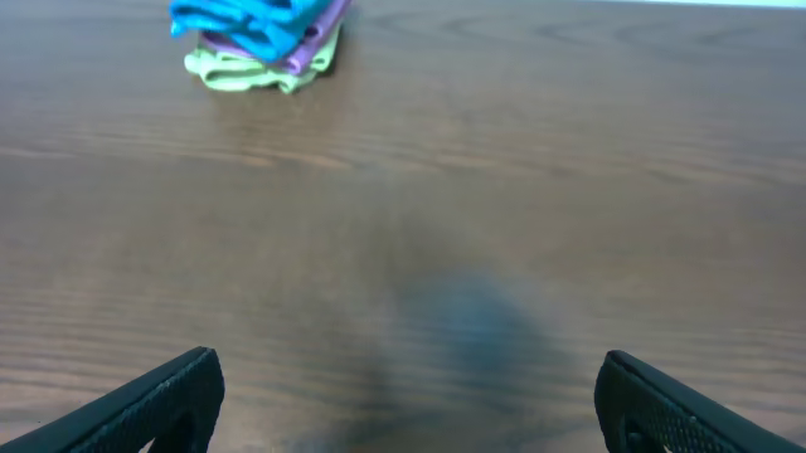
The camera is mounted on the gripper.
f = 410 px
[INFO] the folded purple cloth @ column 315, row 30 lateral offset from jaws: Left: 8.2 centimetres.
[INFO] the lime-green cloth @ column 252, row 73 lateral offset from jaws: Left: 14.0 centimetres.
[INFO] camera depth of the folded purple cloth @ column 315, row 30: 37.0 centimetres.
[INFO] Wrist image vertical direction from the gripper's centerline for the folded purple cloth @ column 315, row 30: Up.
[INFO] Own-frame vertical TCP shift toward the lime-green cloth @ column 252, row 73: Up.
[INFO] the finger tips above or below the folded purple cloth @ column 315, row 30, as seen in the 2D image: Below.
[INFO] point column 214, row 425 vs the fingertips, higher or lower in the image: Lower.
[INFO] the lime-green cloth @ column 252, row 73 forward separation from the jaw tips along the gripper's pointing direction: 32.4 centimetres.
